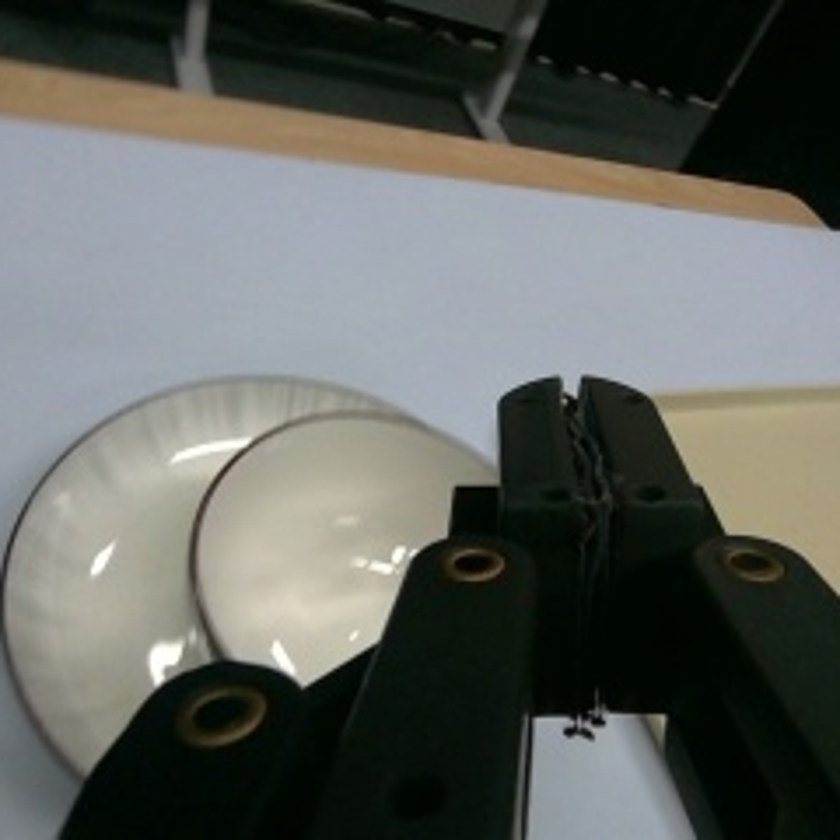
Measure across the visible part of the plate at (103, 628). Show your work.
Physical span ≈ 14.4 cm
Edge pixels: (25, 702), (270, 378)
Span in the image = √((270 - 25)² + (702 - 378)²) = 406 px
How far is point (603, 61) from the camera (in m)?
2.52
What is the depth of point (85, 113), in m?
0.46
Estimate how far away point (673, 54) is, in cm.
258.6
